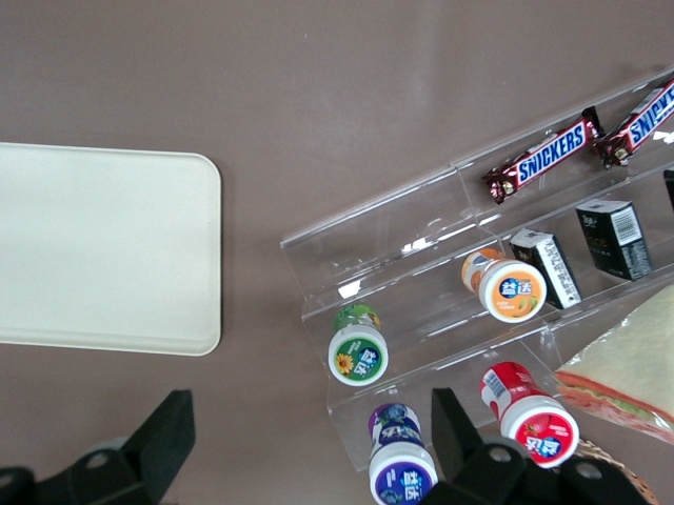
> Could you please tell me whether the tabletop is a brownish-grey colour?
Yes, it is.
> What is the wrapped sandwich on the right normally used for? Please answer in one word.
Eating
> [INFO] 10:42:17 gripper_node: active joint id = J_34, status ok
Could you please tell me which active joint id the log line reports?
It is J_34.
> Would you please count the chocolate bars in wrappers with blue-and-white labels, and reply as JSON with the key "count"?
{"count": 2}
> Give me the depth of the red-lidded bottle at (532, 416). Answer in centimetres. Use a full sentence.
The red-lidded bottle at (532, 416) sits 31.0 cm from the camera.
